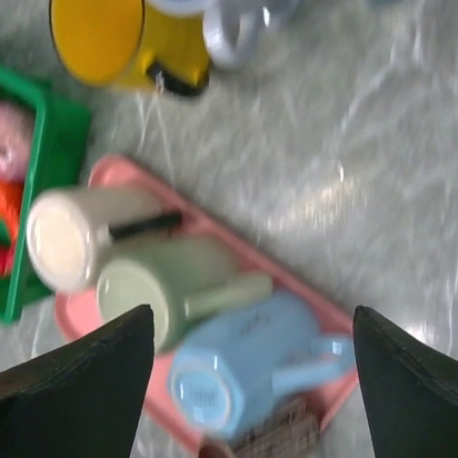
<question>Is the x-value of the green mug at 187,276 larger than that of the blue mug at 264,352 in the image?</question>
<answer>no</answer>
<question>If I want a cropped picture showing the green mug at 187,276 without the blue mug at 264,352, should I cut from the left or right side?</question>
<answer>right</answer>
